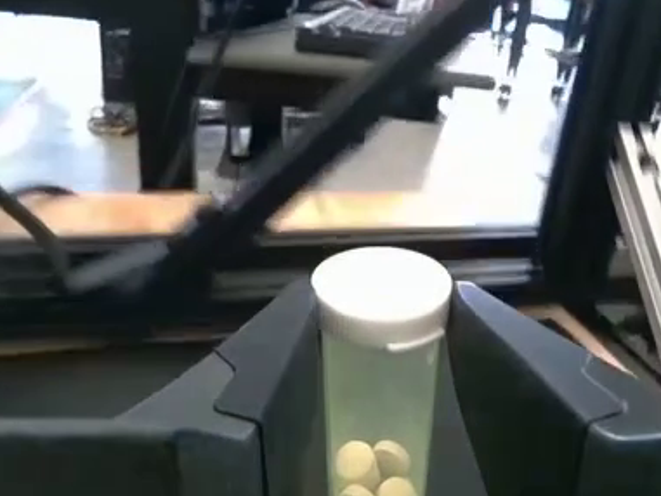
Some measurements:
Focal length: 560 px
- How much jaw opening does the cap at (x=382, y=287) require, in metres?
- ~0.025m.
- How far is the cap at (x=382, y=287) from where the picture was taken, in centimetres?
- ~10.3cm.
